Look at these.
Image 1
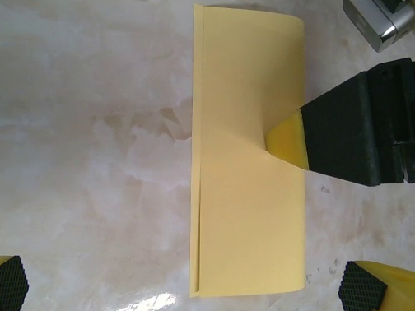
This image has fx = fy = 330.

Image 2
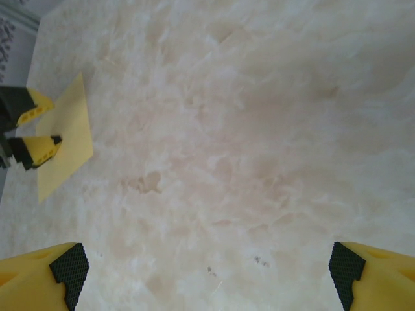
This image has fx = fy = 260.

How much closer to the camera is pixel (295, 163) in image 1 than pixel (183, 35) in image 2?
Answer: 12.7 cm
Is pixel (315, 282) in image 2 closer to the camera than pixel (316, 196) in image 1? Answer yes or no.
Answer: yes
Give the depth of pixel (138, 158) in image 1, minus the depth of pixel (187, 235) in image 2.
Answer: -8.4 cm
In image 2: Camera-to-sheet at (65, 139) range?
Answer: 46.9 cm
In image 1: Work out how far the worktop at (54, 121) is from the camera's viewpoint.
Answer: 15.3 cm
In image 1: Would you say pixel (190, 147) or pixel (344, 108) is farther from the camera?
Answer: pixel (190, 147)
